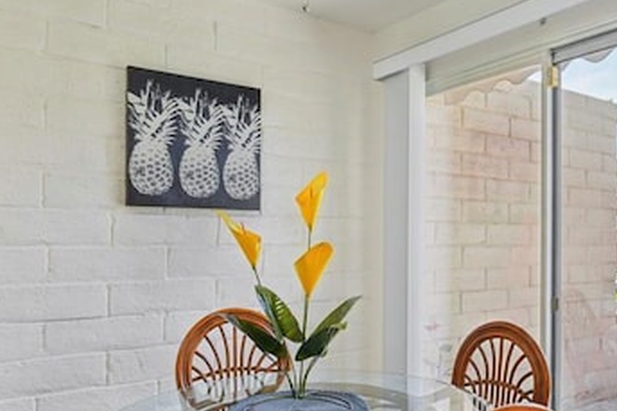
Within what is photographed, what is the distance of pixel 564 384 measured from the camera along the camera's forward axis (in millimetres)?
2267

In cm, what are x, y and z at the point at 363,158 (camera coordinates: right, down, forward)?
(32, -26, 334)

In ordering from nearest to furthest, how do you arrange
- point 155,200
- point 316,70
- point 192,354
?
1. point 192,354
2. point 155,200
3. point 316,70

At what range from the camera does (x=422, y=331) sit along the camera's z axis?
2998 mm

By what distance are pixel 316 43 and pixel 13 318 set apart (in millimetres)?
1910

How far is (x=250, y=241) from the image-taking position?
1478mm

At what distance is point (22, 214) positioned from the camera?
2.52 meters

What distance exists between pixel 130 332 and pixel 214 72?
125cm

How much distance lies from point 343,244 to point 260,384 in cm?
125

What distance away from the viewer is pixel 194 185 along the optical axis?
283 cm

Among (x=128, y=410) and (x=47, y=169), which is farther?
(x=47, y=169)

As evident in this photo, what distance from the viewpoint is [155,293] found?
108 inches

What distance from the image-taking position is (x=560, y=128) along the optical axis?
2330 millimetres

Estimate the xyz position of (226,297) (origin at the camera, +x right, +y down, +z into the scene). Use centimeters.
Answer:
(-37, 44, 290)

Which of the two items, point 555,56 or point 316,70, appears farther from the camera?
point 316,70

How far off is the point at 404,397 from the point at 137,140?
1.62 m

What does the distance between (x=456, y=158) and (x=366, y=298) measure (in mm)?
939

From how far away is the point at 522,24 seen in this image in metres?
2.27

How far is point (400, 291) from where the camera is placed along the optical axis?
119 inches

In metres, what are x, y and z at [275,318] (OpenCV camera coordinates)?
(-0.08, 0.30, 1.58)

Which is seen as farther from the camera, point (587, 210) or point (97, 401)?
point (97, 401)

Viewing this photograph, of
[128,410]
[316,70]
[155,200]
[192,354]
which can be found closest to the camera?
[128,410]

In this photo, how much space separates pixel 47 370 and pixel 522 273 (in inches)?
79.3
